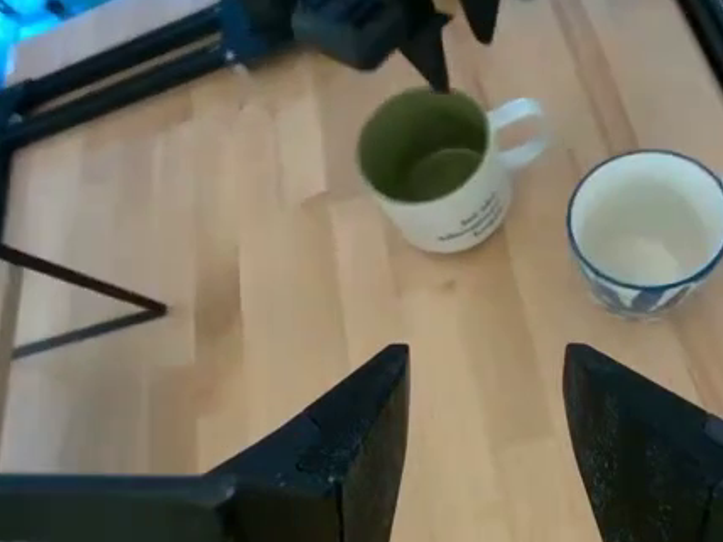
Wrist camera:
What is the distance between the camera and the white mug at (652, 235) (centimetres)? I'd estimate 36.8 centimetres.
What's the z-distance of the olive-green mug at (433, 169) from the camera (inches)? Depth: 17.8 inches.
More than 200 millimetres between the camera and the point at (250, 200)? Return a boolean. True
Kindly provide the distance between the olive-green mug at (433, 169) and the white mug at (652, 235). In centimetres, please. approx 18.1 centimetres
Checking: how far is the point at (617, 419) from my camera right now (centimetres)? It's roughly 7.6 centimetres from the lens.
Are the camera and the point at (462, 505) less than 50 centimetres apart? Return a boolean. True
